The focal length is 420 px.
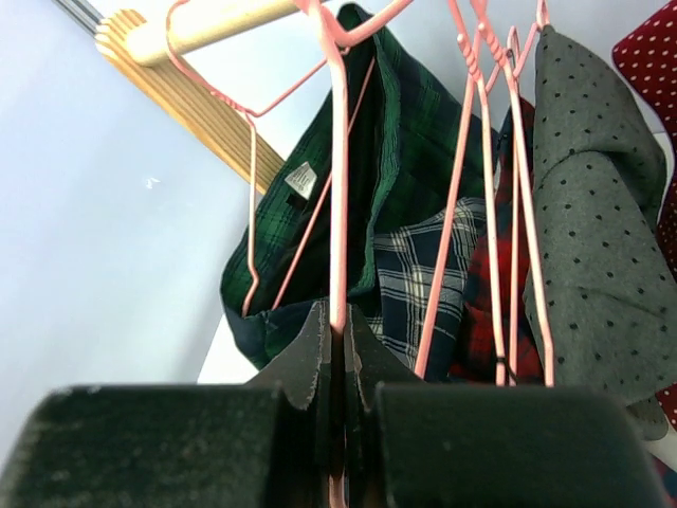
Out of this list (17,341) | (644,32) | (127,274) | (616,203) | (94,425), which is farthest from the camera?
(127,274)

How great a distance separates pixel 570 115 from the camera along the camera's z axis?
325 mm

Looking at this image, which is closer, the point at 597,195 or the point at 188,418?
the point at 188,418

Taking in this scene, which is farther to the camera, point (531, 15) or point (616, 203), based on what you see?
point (531, 15)

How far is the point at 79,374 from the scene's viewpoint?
76.9cm

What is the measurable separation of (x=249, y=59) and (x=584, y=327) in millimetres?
703

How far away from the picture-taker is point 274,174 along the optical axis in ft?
1.557

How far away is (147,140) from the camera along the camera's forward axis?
857mm

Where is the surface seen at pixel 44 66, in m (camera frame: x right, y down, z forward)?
(-0.510, -0.329, 0.701)

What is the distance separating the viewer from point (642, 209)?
0.343m

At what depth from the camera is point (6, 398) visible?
677mm

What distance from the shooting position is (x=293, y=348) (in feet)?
0.326

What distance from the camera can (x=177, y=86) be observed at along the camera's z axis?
36.7cm

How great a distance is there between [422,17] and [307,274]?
1.337 feet

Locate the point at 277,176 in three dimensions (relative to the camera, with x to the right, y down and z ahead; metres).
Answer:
(-0.069, -0.087, 0.440)

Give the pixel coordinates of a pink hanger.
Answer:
(339, 191)

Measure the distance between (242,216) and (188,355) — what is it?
0.367 meters

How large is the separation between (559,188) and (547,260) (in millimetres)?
59
